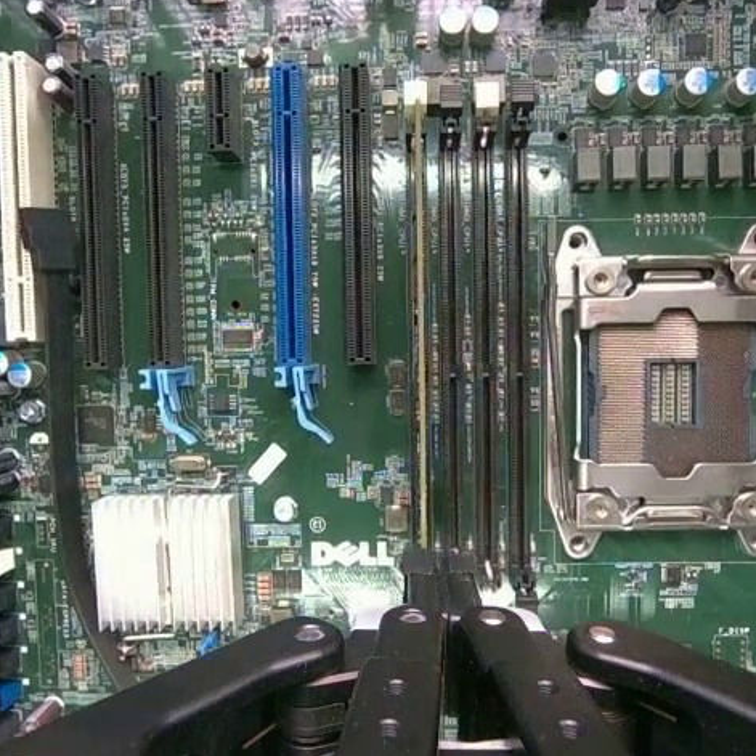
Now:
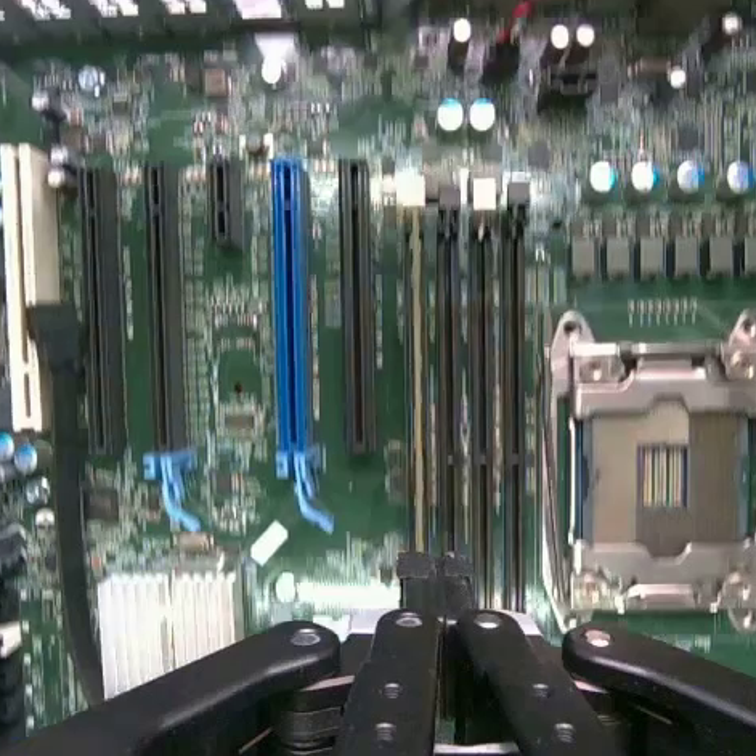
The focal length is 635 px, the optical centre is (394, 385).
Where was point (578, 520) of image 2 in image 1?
[584, 438]
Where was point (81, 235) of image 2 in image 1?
[76, 145]
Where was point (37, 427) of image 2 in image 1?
[31, 339]
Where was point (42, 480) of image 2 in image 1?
[36, 402]
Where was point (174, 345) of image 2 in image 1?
[171, 258]
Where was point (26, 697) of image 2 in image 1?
[19, 623]
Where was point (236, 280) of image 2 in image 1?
[235, 194]
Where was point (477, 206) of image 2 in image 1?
[480, 112]
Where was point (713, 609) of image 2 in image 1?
[723, 528]
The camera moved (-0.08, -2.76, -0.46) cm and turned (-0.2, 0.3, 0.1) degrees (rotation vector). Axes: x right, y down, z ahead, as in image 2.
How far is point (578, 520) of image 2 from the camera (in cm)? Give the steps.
In image 1: (584, 438)
Lens distortion: small
Corrected for the turn = (584, 438) rotated by (0.2, -0.3, -0.1) degrees = (580, 435)
Parallax in y = 435 - 520 = -85 px
Pixels from centre = 435 - 385 = 50 px
Depth = (focal length · move down - pixels from centre · move ahead) / parallax = (635 · (-2.76) - 50 · (-0.46)) / (-85) = (-1752.6 - (-23)) / (-85) = -1729.6 / (-85) = 20.3 cm
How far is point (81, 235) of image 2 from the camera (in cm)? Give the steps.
In image 1: (76, 145)
Lens distortion: small
Corrected for the turn = (76, 145) rotated by (0.2, -0.3, -0.1) degrees = (71, 142)
Parallax in y = 142 - 235 = -93 px
Pixels from centre = 142 - 385 = -243 px
Depth = (focal length · move down - pixels from centre · move ahead) / parallax = (635 · (-2.76) - (-243) · (-0.46)) / (-93) = (-1752.6 - 111.78) / (-93) = -1864.38 / (-93) = 20.0 cm
